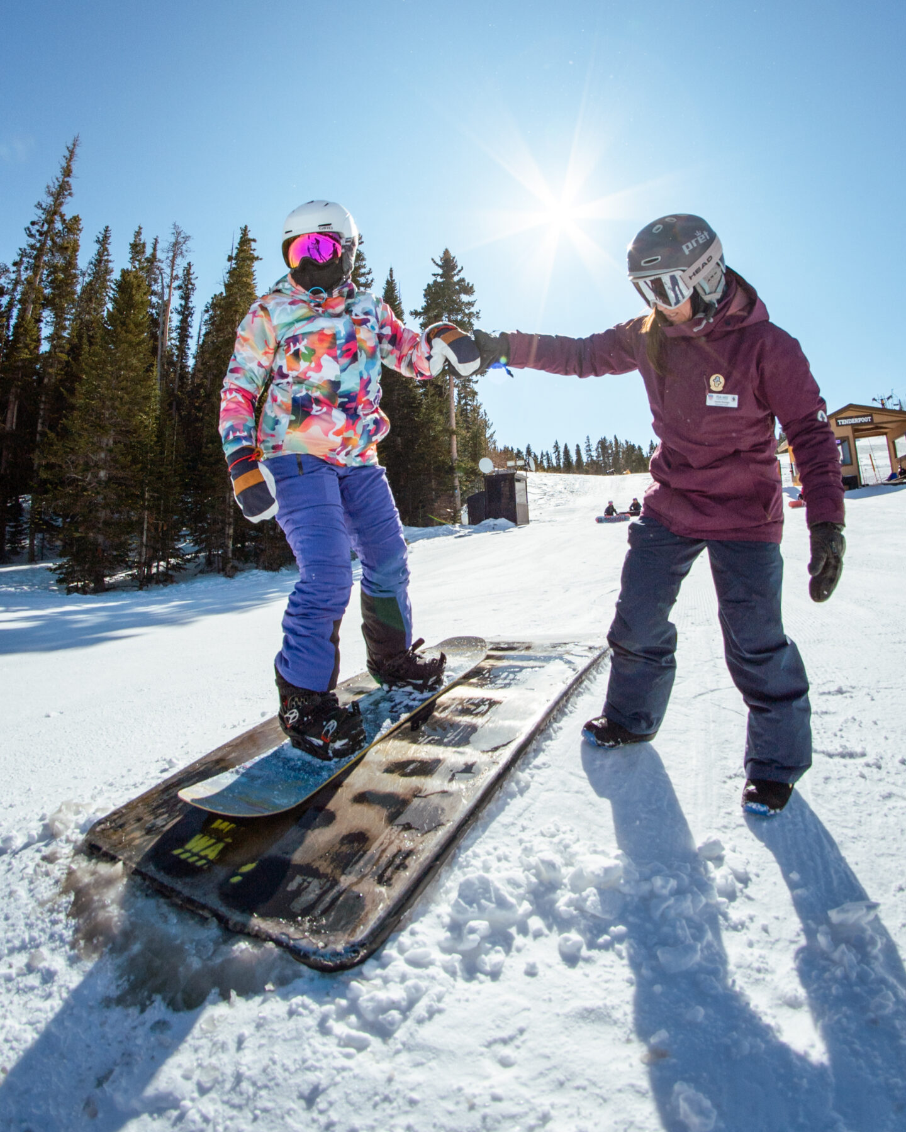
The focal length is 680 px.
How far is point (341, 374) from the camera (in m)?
2.19
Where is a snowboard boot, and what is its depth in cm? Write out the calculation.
Location: (318, 721)
Opposite edges: (277, 685), (362, 746)
Size in pixels = √((362 - 277)² + (746 - 685)²) = 105 px
True size ≈ 29.2 cm
Depth = focal length · true size / size in pixels = 680 · 29.2 / 105 = 189.1 cm
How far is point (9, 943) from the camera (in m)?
1.27
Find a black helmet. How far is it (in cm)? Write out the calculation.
Location: (676, 260)
Opposite edges: (628, 261), (723, 260)
Size in pixels = √((723 - 628)² + (261 - 260)²) = 95 px
True size ≈ 25.4 cm
Depth = focal length · true size / size in pixels = 680 · 25.4 / 95 = 181.8 cm
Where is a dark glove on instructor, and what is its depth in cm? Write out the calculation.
Location: (826, 560)
Opposite edges: (821, 600), (829, 523)
Size in pixels = √((829 - 821)² + (600 - 523)²) = 77 px
True size ≈ 19.1 cm
Depth = focal length · true size / size in pixels = 680 · 19.1 / 77 = 168.7 cm
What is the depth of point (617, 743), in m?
1.89
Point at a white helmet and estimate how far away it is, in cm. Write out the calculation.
Location: (323, 224)
Opposite edges: (289, 215), (358, 240)
Size in pixels = √((358 - 289)² + (240 - 215)²) = 73 px
True size ≈ 23.9 cm
Depth = focal length · true size / size in pixels = 680 · 23.9 / 73 = 222.6 cm
